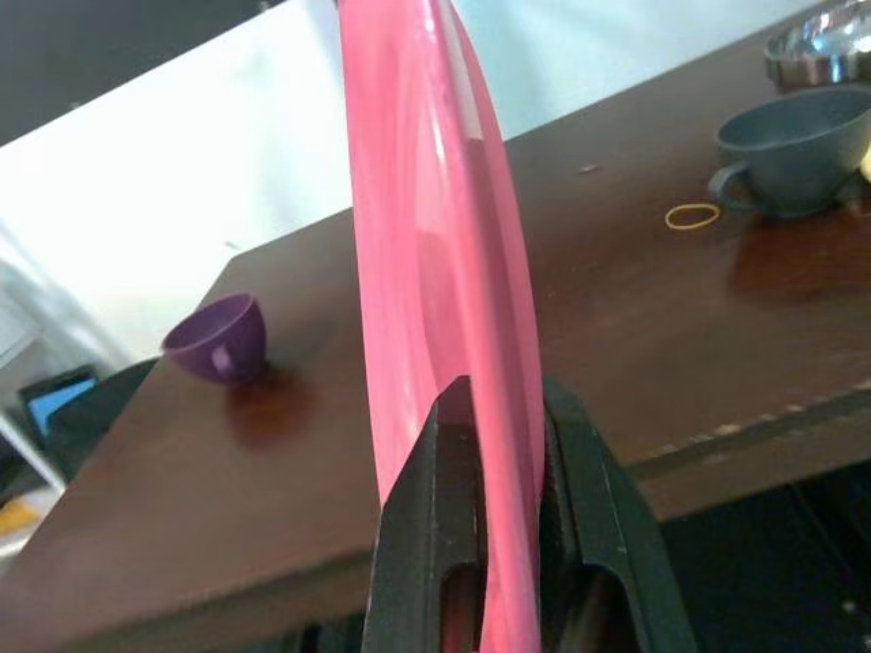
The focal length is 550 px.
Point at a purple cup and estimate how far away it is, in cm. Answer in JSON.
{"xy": [219, 343], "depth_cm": 45.4}
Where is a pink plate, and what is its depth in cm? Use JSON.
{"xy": [460, 200], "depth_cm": 6.6}
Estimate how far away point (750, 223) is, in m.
0.388
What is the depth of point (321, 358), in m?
0.483
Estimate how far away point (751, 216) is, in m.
0.396
